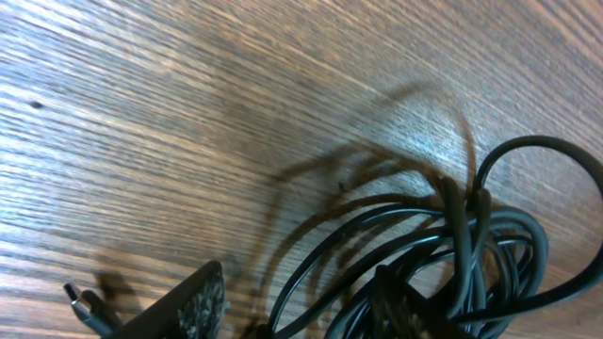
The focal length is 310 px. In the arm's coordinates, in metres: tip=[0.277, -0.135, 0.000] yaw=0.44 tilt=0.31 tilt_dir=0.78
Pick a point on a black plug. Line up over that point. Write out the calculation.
Black plug: pixel (95, 314)
Going straight down, the gripper lands at: (288, 252)
Error right in the picture ≈ -0.061 m
Error up in the picture ≈ -0.009 m
Picture right, in the arm's axes = (cos(yaw), sin(yaw)) = (cos(0.44), sin(0.44)) = (0.905, 0.426)
Picture up, in the arm's axes = (-sin(yaw), cos(yaw)) = (-0.426, 0.905)
Move = error right × picture right + error up × picture up = -0.061 × (0.905, 0.426) + (-0.009) × (-0.426, 0.905) = (-0.051, -0.034) m
New position = tip + move = (0.277, -0.135) + (-0.051, -0.034) = (0.226, -0.169) m
Length of the move = √((-0.051)² + (-0.034)²) = 0.061 m
Lined up already (within 0.02 m)? 0.061 ≥ 0.02, so no
